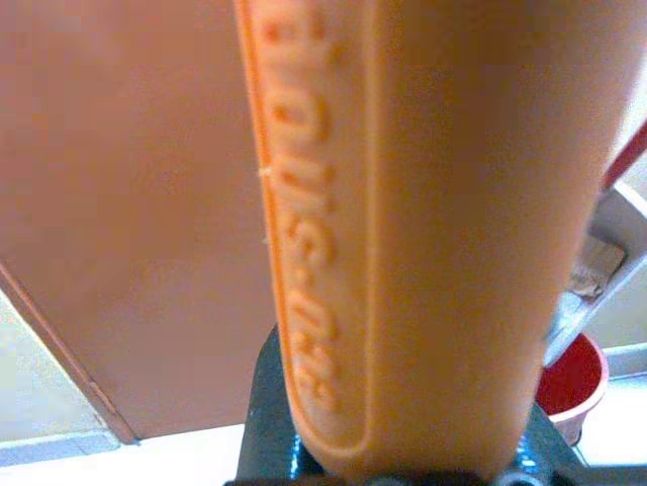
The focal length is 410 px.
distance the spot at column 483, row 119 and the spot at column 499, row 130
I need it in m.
0.002
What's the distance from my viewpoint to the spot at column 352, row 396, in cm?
6.2
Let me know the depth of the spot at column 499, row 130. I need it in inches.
1.7
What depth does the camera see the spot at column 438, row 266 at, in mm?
50
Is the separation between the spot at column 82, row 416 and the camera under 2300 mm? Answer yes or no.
yes
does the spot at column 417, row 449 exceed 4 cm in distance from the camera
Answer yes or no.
yes
